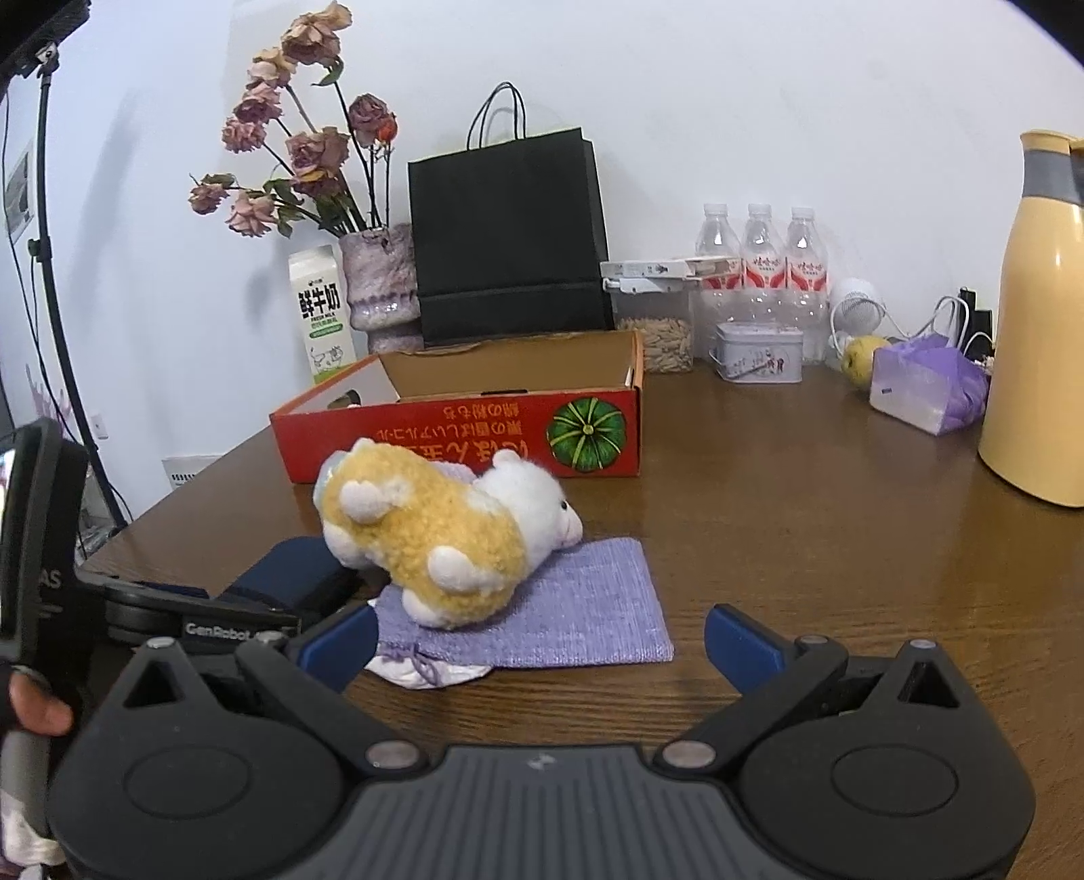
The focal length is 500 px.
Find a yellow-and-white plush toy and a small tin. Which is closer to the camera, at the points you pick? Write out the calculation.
Yellow-and-white plush toy: at (453, 542), depth ~ 20.6 cm
Small tin: at (751, 353), depth ~ 54.6 cm
Compare the depths: 20.6 < 54.6
Closer: yellow-and-white plush toy
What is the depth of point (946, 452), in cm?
35.4
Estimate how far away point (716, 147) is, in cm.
54.5
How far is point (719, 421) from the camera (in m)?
0.46
